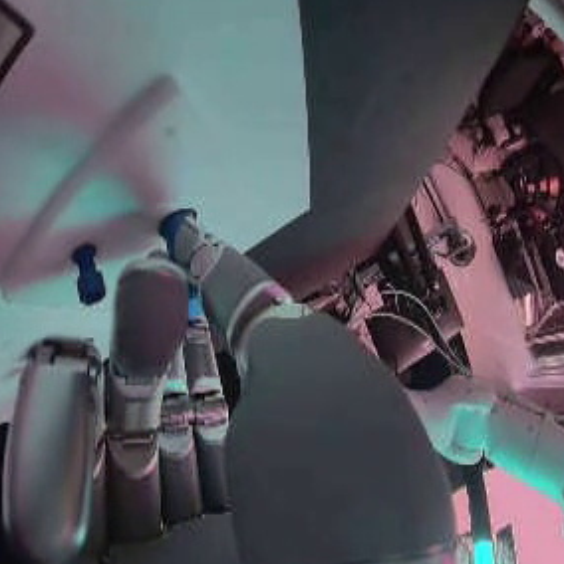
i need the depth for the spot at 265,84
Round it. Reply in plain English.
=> The distance from the camera to the spot at 265,84 is 0.11 m.
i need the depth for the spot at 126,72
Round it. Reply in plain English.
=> The distance from the camera to the spot at 126,72 is 0.07 m.
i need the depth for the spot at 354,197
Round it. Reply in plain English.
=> The distance from the camera to the spot at 354,197 is 0.28 m.
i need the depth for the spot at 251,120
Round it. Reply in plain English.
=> The distance from the camera to the spot at 251,120 is 0.12 m.
